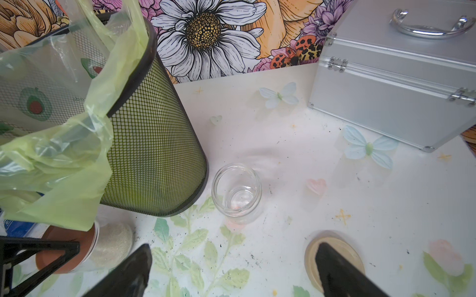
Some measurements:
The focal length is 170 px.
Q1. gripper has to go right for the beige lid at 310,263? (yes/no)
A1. yes

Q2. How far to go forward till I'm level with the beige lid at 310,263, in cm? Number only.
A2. 11

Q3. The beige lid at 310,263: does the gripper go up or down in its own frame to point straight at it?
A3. down

